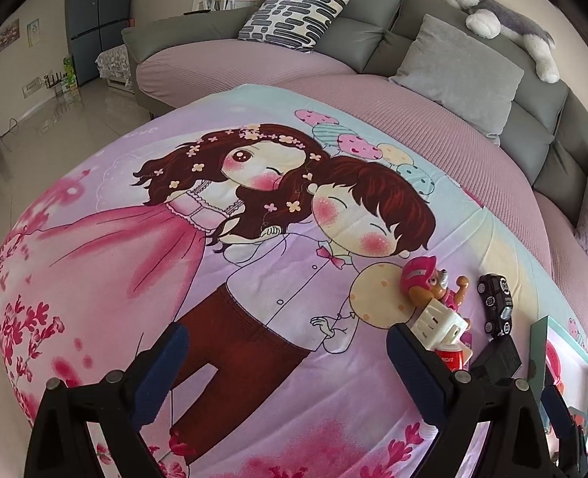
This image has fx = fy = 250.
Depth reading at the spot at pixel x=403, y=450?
11.4cm
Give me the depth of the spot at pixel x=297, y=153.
26.6cm
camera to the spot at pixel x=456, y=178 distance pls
34.1cm
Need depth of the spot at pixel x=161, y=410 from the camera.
11.1cm
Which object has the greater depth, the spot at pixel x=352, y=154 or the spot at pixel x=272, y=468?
the spot at pixel x=352, y=154
